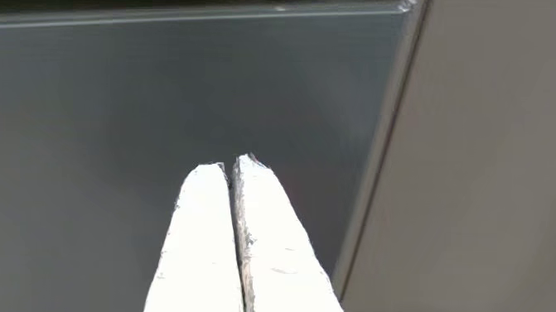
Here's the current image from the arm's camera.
I want to know how far point 433,109 is from the camera. Measure in centimetres.
37.4 cm
Determine whether point 171,164 is positioned at a distance of less than 20 cm from the camera. Yes or no?
no
Judge whether point 418,114 lies more than 25 cm away from the camera. Yes or no?
yes
Distance from point 541,194 to point 402,122 (centimetres)?
14.2 cm
90 cm — is point 402,122 closer than that to the camera? Yes or no?
yes
please estimate depth for point 16,32
Measure in centimetres.
20.3 cm
